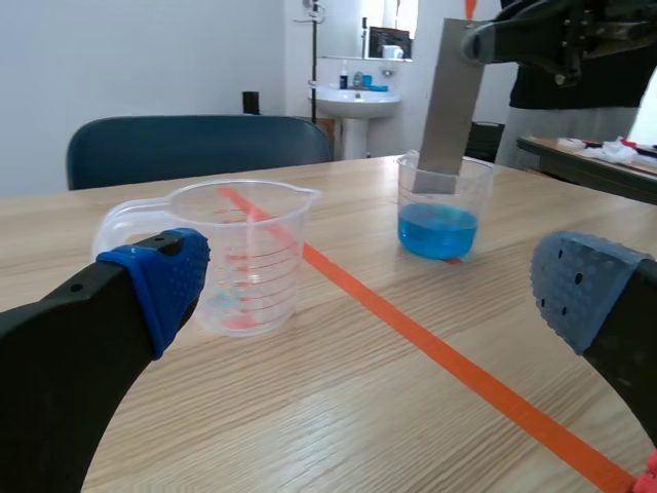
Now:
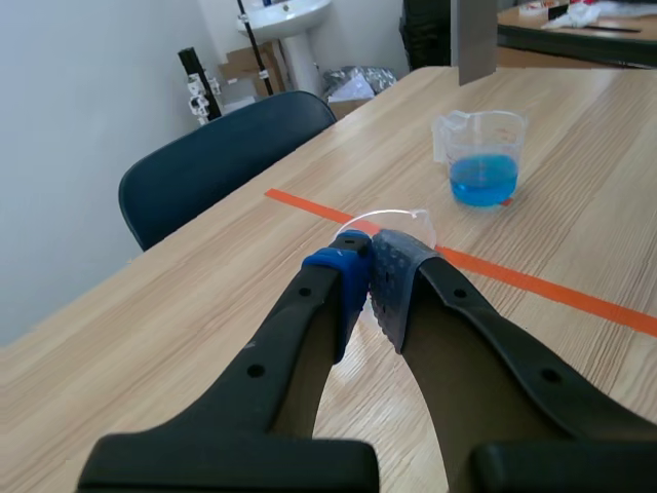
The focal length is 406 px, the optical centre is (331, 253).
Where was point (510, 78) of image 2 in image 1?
[523, 179]
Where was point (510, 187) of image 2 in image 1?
[463, 246]
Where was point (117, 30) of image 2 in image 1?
[201, 57]
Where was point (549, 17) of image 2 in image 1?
[584, 148]
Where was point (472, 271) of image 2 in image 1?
[368, 309]
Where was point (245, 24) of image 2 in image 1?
[312, 90]
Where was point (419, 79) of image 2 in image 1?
hidden
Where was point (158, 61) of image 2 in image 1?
[226, 95]
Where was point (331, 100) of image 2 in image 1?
hidden
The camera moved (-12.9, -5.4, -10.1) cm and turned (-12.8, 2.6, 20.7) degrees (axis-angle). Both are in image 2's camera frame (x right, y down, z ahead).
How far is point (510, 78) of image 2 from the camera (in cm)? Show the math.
Same point in image 1: (523, 179)
Lens distortion: small
Corrected for the turn = (523, 179) rotated by (12.8, -2.6, -20.7) degrees = (459, 17)
Shift in y = 17 − 78 = -61 px
Pixels from centre = 17 − 253 = -236 px
Depth = (focal length × move down − pixels from centre × move ahead) ÷ shift = (406 × (-5.4) − (-236) × (-10.1)) ÷ (-61) = (-2192.4 − 2383.6) ÷ (-61) = -4576 ÷ (-61) = 75.0 cm
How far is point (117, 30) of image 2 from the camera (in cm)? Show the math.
Same point in image 1: (201, 57)
Lens distortion: small
Corrected for the turn = (201, 57) rotated by (12.8, -2.6, -20.7) degrees = (73, 2)
Shift in x = 73 − 117 = -44 px
Pixels from centre = 73 − 331 = -258 px
Depth = (focal length × move right − pixels from centre × move ahead) ÷ shift = (406 × (-12.9) − (-258) × (-10.1)) ÷ (-44) = (-5237.4 − 2605.8) ÷ (-44) = -7843.2 ÷ (-44) = 178.3 cm
